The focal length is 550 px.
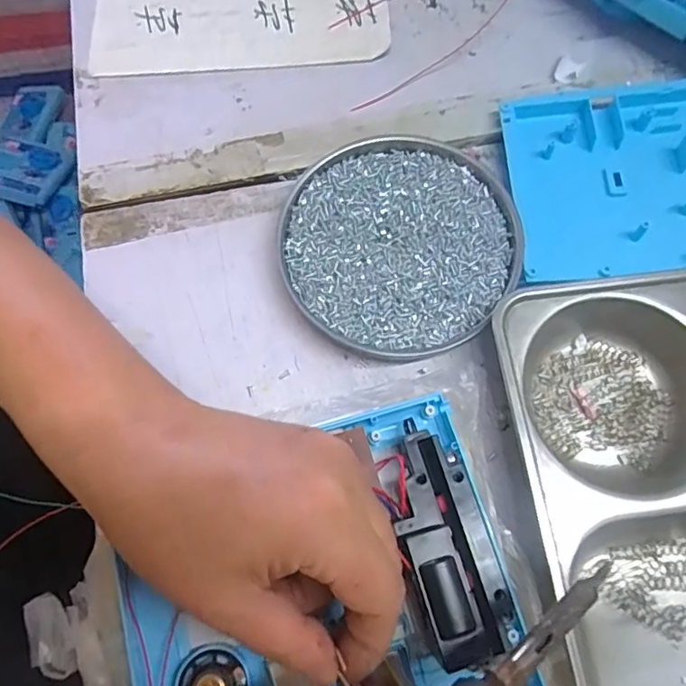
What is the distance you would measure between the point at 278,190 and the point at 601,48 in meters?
0.24

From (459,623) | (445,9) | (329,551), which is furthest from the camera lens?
(445,9)

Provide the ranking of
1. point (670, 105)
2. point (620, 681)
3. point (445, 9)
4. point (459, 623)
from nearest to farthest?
1. point (459, 623)
2. point (620, 681)
3. point (670, 105)
4. point (445, 9)

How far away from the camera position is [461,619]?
0.21 meters

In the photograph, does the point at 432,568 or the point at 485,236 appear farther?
the point at 485,236

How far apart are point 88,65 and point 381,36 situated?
0.20m

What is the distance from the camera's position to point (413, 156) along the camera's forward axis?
13.29 inches

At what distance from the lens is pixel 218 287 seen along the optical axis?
33.3cm

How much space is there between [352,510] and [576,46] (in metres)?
0.36

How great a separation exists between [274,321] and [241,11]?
0.24 meters

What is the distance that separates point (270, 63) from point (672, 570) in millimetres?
389

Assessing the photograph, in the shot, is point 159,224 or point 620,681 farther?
point 159,224

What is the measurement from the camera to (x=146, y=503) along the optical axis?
175 millimetres

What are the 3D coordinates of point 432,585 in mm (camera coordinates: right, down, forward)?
(35, 94, 215)

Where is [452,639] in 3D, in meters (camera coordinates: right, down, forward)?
(0.041, 0.111, 0.208)

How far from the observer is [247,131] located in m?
0.36

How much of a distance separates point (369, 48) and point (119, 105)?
0.575 feet

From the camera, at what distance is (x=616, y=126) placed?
1.121 ft

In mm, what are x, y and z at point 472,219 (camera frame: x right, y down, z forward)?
(75, -72, 322)

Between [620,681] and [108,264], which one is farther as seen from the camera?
[108,264]

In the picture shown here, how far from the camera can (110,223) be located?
349 mm

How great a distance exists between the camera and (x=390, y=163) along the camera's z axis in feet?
1.11

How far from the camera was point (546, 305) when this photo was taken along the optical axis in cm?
28.5
